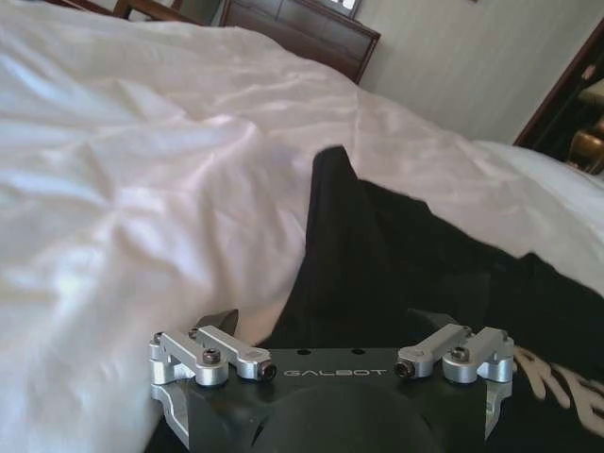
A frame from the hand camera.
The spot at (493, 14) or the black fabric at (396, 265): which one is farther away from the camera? spot at (493, 14)
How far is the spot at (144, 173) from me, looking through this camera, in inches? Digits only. 10.0
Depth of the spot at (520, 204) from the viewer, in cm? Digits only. 73.0
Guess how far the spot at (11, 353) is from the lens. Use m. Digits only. 0.141
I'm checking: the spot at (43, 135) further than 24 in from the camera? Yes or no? No
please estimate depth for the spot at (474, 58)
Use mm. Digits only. 3122
